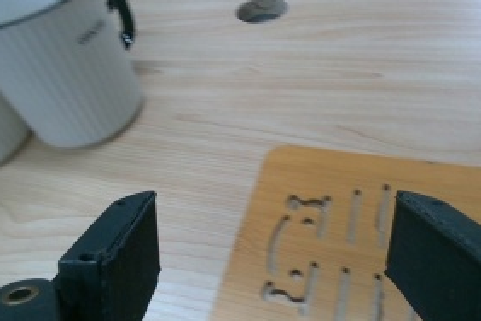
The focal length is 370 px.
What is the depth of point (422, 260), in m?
0.083
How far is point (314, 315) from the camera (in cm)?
17.1
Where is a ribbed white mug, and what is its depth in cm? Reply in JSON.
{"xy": [34, 33], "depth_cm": 19.7}
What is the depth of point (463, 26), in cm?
29.0
